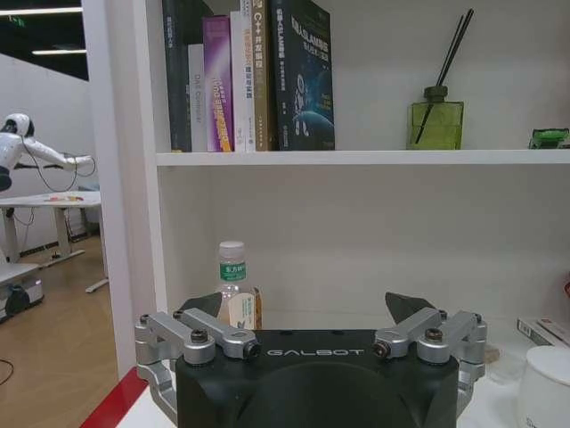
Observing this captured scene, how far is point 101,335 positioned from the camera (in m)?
2.212

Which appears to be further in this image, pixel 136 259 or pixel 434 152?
pixel 136 259

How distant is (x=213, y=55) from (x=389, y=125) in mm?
355

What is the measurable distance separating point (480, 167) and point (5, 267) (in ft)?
10.283

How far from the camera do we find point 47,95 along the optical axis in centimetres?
429.3

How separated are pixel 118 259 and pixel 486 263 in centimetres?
80.5

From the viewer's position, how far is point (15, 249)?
10.871 ft

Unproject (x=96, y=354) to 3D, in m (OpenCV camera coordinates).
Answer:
(-1.095, 0.779, 1.993)

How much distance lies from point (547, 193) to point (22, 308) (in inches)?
125.25

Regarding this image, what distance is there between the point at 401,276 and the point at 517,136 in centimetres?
35.1

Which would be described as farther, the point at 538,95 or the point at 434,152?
the point at 538,95

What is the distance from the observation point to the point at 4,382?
69.36 inches

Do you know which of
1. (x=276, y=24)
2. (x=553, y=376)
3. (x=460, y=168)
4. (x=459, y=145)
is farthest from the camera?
(x=460, y=168)

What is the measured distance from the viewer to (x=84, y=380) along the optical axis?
1765 mm

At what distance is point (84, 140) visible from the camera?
15.954 ft

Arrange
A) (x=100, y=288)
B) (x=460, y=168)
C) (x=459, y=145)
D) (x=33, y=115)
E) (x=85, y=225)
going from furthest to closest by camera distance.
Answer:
(x=85, y=225)
(x=33, y=115)
(x=100, y=288)
(x=460, y=168)
(x=459, y=145)

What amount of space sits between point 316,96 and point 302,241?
11.65 inches

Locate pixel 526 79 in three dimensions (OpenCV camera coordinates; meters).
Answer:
(0.445, -0.258, 0.646)

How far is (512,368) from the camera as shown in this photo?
55.4 centimetres

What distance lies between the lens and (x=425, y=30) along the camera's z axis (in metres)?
0.649

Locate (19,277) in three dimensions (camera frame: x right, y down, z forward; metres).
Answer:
(-1.973, 0.435, 2.550)

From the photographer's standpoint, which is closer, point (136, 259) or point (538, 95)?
point (538, 95)

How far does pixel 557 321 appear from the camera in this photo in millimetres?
706
